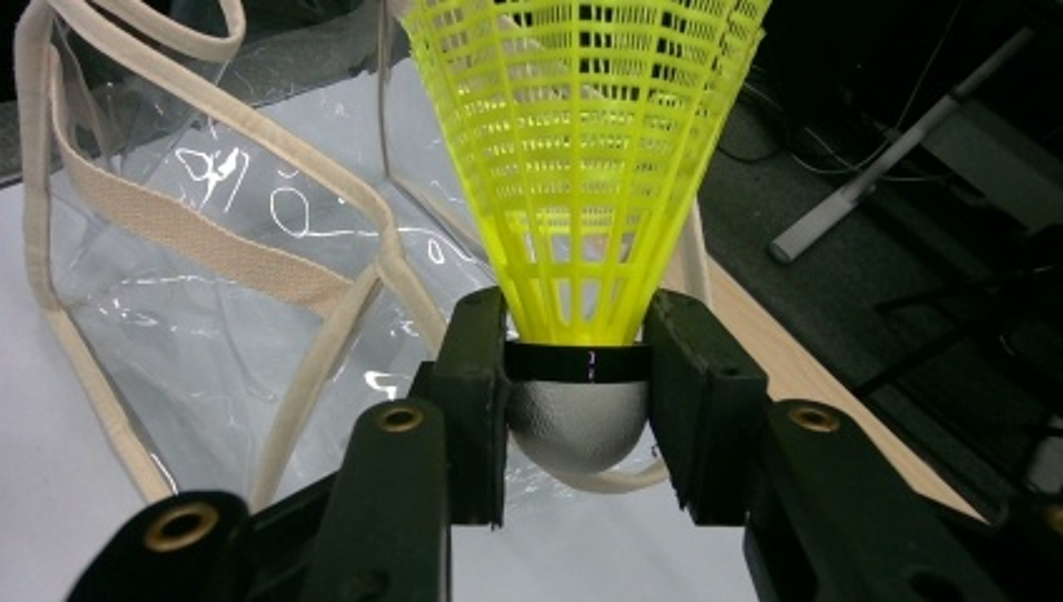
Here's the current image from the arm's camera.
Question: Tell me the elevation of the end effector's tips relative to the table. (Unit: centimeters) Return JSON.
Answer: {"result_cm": 23.3}

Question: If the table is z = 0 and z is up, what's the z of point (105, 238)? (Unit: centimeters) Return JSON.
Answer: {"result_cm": 1.9}

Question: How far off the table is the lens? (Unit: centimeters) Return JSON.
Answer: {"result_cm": 33.0}

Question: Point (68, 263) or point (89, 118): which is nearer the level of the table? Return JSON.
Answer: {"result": "point (68, 263)"}

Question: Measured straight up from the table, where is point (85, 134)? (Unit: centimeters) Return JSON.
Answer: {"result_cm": 14.3}

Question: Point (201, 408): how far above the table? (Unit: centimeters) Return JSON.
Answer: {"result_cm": 0.0}

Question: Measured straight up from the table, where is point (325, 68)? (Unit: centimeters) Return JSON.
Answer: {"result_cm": 0.0}

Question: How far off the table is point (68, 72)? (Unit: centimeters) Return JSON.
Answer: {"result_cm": 15.7}

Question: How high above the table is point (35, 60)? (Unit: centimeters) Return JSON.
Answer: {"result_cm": 15.2}

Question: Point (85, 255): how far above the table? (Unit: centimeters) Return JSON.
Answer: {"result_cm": 1.8}

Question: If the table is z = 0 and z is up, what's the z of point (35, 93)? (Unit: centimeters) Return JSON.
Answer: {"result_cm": 14.0}

